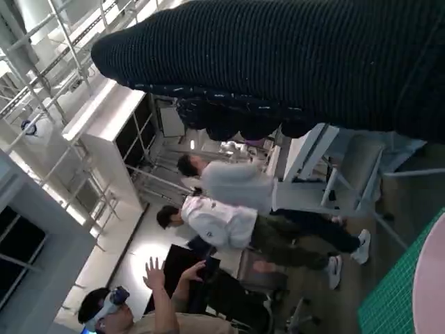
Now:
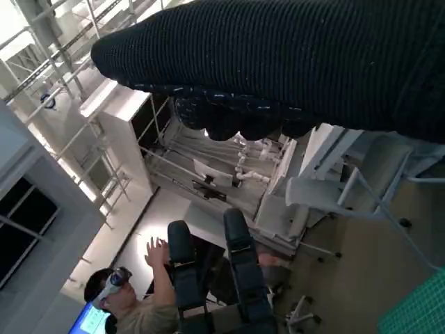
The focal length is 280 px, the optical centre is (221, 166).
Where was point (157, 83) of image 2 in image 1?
on the gripper
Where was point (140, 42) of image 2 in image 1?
on the gripper
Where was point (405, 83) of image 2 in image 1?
on the gripper
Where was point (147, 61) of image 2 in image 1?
on the gripper
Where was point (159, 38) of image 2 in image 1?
on the gripper
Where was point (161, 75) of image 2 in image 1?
on the gripper
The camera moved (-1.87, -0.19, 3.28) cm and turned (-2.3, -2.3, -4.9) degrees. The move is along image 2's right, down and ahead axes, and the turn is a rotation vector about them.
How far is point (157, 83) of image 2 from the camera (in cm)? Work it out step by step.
Match in image 1: it moves with the camera, so can't triangulate
Depth by eye: about 9.4 cm
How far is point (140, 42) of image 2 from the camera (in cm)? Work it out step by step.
Match in image 1: it moves with the camera, so can't triangulate
Depth by eye: about 8.9 cm
